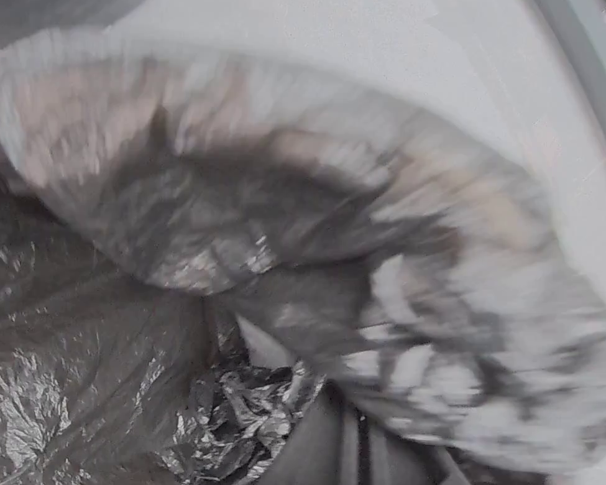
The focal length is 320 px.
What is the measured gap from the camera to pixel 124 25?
26.3 centimetres

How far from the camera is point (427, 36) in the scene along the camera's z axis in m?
0.27

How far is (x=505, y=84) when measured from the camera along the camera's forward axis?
27.7 cm

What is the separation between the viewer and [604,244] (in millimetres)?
299

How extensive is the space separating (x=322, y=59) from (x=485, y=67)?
177 mm

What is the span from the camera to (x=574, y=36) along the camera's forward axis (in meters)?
0.25

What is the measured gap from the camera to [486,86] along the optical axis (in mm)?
277

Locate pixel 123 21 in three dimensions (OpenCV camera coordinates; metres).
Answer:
(-0.191, -0.212, 0.262)

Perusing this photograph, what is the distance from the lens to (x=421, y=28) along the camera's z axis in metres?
0.27

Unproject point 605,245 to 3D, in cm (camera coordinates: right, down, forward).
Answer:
(37.6, 1.7, 29.9)

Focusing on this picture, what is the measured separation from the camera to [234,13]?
0.26 m

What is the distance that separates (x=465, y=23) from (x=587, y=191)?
0.25m

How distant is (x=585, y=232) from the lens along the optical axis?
0.974 ft

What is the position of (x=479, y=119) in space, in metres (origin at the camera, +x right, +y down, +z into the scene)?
(0.179, -0.124, 0.281)

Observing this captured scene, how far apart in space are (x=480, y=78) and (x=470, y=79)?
0.01 meters

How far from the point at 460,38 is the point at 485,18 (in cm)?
5.0
